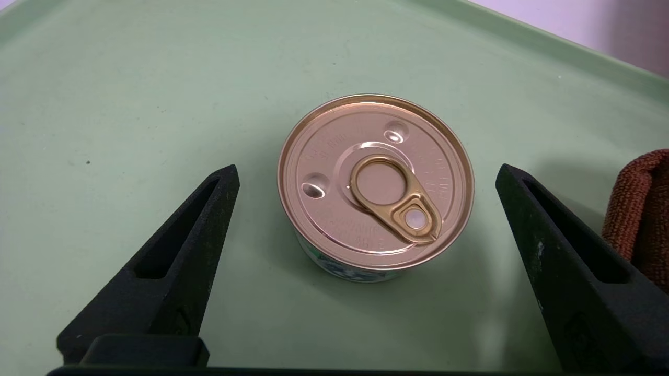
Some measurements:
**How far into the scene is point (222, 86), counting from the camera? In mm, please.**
around 174 mm

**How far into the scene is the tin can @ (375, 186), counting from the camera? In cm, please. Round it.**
around 12 cm

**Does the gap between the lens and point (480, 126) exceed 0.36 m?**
no

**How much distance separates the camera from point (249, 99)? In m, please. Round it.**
around 0.17 m

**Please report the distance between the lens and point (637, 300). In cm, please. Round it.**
around 7 cm

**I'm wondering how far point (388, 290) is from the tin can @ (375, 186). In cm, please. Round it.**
around 5 cm

